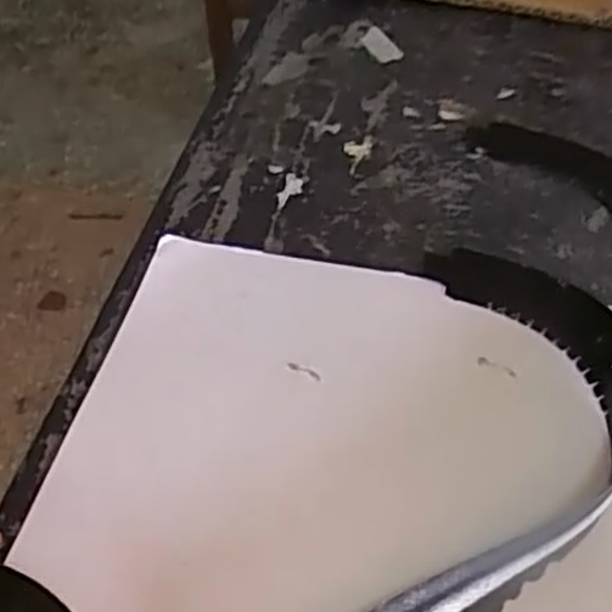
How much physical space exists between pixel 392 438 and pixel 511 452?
32 millimetres

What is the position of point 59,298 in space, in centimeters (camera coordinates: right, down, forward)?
(-39.5, -1.0, 133.6)

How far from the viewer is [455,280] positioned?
25.0 centimetres

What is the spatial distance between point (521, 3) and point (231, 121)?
0.14m

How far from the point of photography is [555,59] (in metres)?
0.34

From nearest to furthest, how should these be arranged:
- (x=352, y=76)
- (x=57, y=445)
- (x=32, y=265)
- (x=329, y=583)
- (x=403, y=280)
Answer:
(x=329, y=583)
(x=57, y=445)
(x=403, y=280)
(x=352, y=76)
(x=32, y=265)

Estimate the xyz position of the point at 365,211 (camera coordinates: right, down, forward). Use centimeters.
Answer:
(2.1, -3.2, 27.9)

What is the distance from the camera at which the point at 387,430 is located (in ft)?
0.73

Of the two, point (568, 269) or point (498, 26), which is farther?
point (498, 26)

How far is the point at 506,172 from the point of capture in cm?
29.1

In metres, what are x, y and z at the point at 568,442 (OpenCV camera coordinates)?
(0.071, 0.037, 0.213)

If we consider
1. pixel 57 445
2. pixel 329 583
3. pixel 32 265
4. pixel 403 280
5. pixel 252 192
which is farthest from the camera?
pixel 32 265

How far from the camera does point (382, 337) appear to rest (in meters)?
0.24

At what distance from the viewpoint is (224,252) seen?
0.27 m

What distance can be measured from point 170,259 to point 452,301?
0.298 ft

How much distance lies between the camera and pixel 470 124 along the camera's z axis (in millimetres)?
308

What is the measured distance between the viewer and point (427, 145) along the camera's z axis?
302 millimetres

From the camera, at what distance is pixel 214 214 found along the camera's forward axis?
28.3cm

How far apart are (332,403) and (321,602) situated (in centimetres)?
5.8

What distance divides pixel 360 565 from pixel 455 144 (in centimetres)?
16.8

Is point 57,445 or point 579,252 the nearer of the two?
point 57,445

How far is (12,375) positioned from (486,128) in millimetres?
1122

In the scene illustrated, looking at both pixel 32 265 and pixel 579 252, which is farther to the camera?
pixel 32 265
